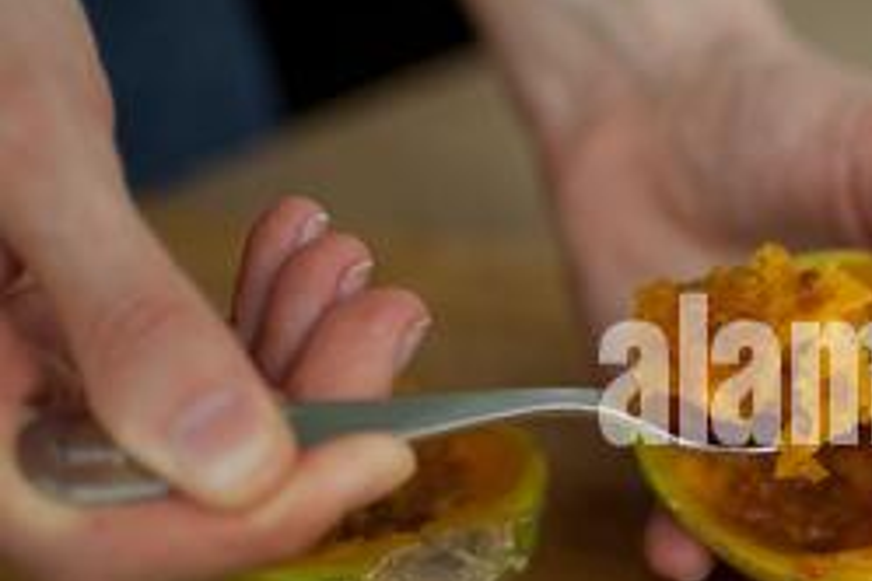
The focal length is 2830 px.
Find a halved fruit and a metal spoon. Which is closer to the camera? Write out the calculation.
Halved fruit: at (870, 491), depth ≈ 54.6 cm
Metal spoon: at (432, 414), depth ≈ 47.8 cm
Compare the depths: 47.8 < 54.6
Closer: metal spoon
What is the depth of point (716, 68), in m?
0.66
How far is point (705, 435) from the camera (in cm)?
53.6
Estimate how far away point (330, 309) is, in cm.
49.5
